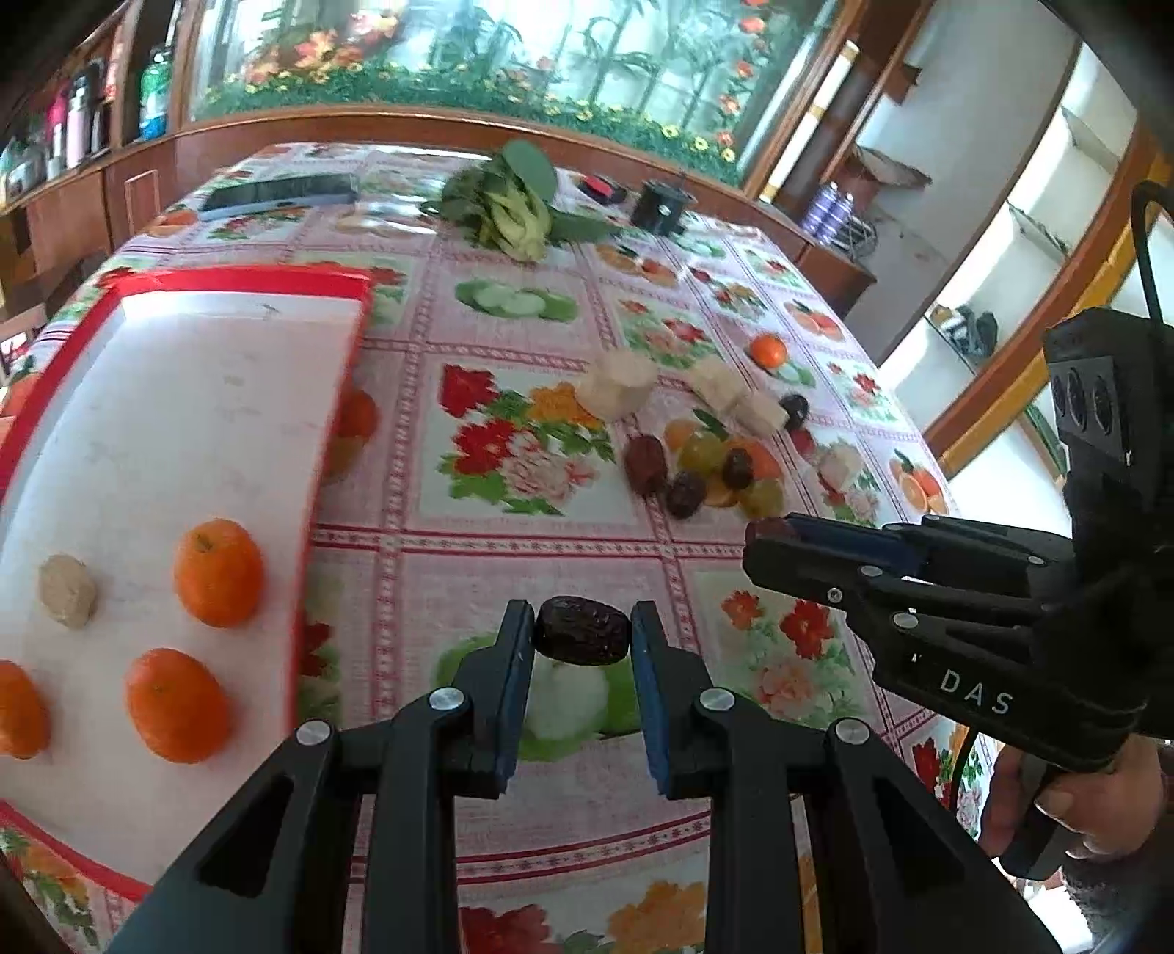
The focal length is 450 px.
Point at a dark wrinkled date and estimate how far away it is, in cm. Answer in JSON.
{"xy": [582, 641], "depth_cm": 11.0}
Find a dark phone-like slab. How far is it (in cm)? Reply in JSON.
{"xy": [279, 195], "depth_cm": 28.4}
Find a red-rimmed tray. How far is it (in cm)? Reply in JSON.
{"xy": [243, 277], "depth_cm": 18.7}
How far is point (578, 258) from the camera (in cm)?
35.9
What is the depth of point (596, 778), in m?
0.14
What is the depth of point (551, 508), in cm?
19.8
